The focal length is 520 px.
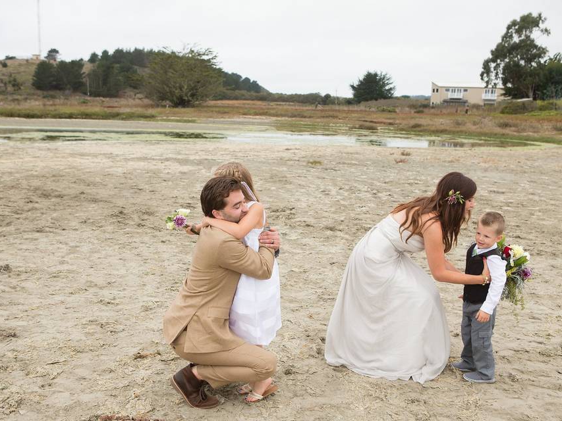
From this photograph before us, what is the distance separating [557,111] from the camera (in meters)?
49.0

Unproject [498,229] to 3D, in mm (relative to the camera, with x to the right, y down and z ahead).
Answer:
(1390, 124, 3318)

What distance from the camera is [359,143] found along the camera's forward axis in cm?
2398

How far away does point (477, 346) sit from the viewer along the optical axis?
3564 millimetres

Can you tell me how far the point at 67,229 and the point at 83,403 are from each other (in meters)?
4.64

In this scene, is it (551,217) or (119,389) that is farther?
(551,217)

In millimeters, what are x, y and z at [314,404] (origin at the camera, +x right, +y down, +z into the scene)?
(214, 1238, 3310)

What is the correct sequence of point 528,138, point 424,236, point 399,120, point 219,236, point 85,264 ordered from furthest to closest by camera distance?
point 399,120
point 528,138
point 85,264
point 424,236
point 219,236

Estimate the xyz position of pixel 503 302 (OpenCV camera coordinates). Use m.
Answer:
(2.23, 0.93, 5.22)

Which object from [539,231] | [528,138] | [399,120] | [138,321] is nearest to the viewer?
[138,321]

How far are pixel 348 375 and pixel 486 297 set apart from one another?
1.10 meters

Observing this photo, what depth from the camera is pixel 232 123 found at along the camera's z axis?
39033mm

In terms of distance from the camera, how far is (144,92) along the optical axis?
207 ft

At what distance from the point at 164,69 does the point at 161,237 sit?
53.8 metres

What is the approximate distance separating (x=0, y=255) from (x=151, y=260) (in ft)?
5.78

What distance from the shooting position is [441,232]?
137 inches

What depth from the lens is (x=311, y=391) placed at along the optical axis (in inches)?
137

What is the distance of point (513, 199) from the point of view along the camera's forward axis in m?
10.4

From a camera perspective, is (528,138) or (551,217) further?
(528,138)

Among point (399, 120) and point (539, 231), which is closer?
point (539, 231)

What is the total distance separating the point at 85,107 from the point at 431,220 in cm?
5200

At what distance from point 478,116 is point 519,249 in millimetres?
51391

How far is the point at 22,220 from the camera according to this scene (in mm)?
7733
